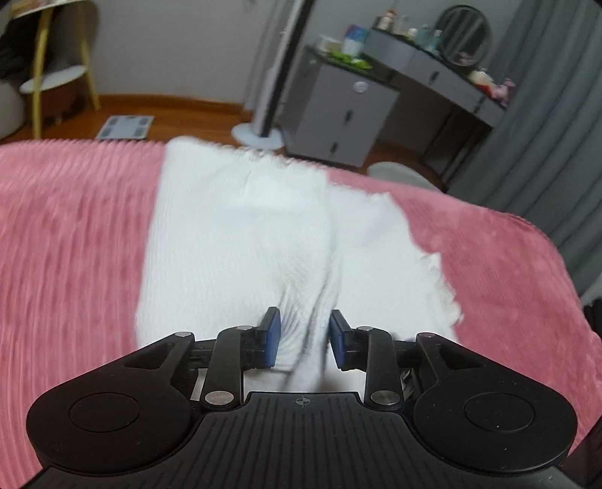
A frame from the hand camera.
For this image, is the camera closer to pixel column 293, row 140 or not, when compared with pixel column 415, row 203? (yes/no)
no

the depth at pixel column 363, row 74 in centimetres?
101.0 centimeters

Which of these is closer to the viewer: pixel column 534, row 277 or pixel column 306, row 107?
pixel column 534, row 277

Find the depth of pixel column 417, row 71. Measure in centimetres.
100.6 centimeters

